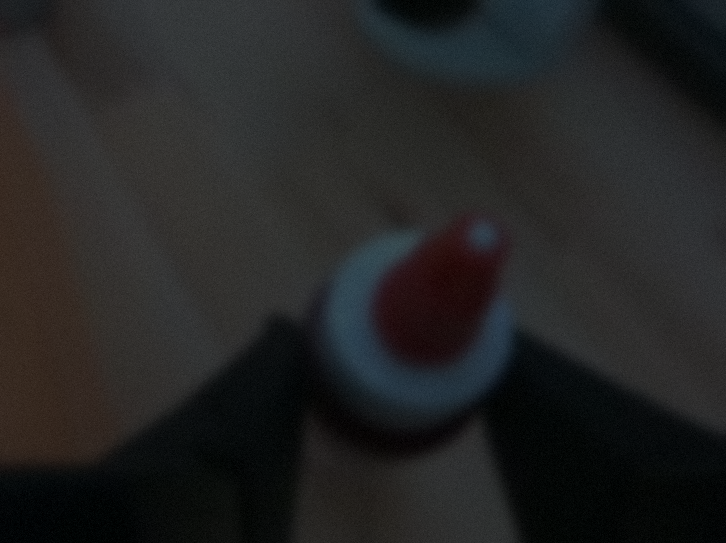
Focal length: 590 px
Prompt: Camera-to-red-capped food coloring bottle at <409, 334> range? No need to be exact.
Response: It's 3 in away.

